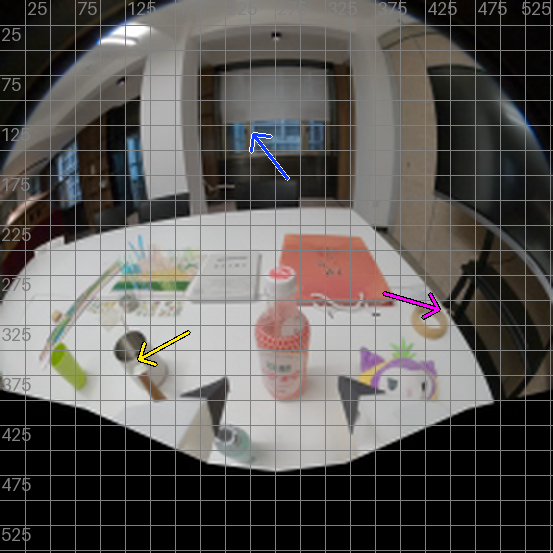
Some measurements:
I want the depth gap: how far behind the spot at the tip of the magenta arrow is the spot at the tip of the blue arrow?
3.421m.
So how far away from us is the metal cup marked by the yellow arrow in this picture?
Depth: 0.273m.
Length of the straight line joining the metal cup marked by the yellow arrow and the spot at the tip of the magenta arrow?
Somewhere around 0.626m.
